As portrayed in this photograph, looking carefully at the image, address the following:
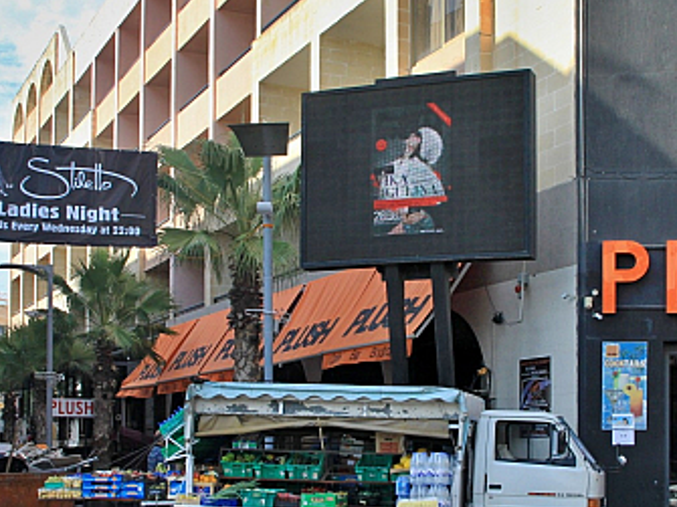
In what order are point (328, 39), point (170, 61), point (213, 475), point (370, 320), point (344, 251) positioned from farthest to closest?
point (170, 61)
point (328, 39)
point (370, 320)
point (344, 251)
point (213, 475)

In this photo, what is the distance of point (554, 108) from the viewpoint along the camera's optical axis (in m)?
18.3

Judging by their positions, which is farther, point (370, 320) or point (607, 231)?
point (370, 320)

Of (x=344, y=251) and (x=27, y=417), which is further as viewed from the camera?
(x=27, y=417)

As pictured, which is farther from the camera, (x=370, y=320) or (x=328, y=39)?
(x=328, y=39)

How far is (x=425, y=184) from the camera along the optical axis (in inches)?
694

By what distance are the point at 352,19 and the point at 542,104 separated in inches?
362

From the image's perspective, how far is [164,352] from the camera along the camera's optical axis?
123 feet

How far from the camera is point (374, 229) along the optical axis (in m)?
17.9

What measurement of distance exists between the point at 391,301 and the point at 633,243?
363cm

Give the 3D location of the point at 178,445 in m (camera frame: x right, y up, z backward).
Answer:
(-2.02, -2.44, -15.69)

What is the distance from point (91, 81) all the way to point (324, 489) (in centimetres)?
4186

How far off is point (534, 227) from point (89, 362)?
32.6 m

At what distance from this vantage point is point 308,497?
14761mm

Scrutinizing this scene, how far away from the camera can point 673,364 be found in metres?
17.4

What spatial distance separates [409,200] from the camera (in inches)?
698

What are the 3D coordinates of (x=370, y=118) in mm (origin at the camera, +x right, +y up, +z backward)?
(474, 1980, -18055)

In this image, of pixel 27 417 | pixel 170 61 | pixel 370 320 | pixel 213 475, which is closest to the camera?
pixel 213 475

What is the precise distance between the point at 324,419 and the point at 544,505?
283 cm

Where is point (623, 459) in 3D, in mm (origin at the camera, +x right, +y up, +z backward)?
(3804, -2752, -16319)

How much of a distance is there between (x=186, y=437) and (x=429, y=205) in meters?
4.93

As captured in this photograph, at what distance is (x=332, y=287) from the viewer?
24.8m

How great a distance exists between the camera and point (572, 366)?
17.4 metres
